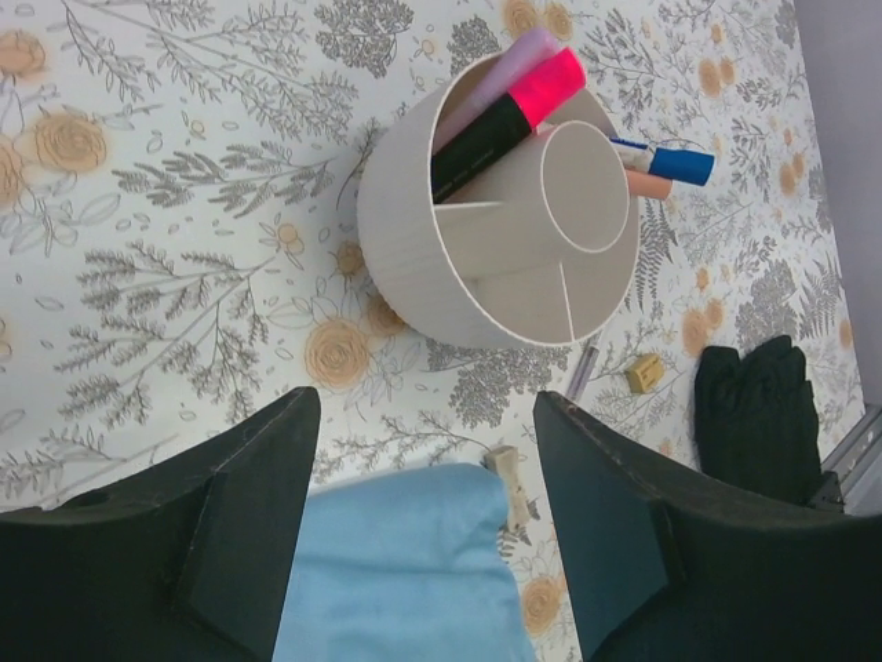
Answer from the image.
### Which way should the end effector shift to line up with the blue cloth at pixel column 403, row 578, left or right?
Left.

### Find the left/right offset of the pink highlighter at pixel column 538, row 44 relative to the tips of the gripper.
Right by 4.9 cm.

### How far forward until the jaws are level with the pink highlighter at pixel column 538, row 44?
17.4 cm.

### how far is the blue cloth at pixel column 403, row 578 in front of gripper along the direction its pointing
0.7 cm.

